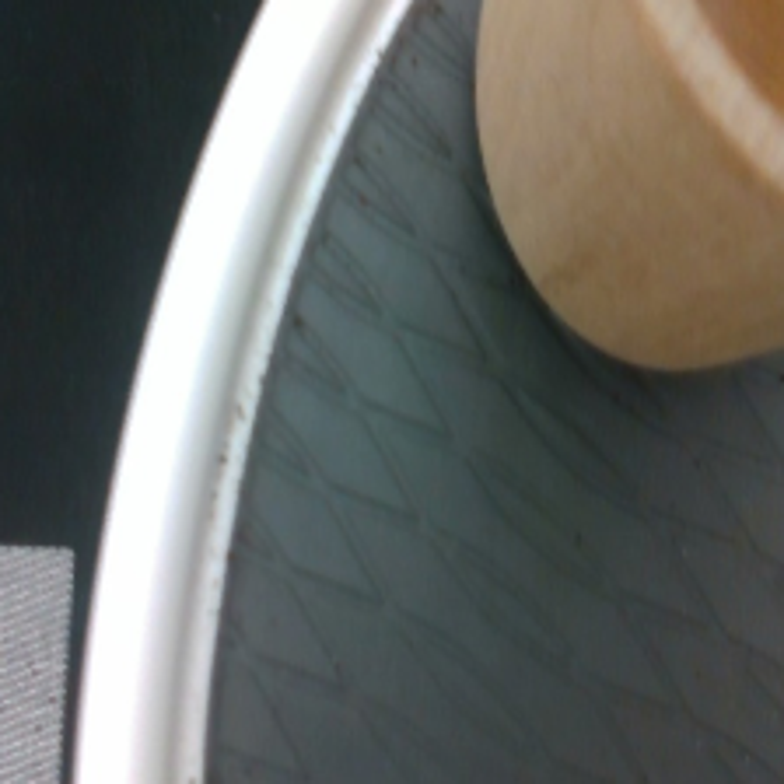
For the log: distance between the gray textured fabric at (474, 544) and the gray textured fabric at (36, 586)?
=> Estimated: 21.8 centimetres.
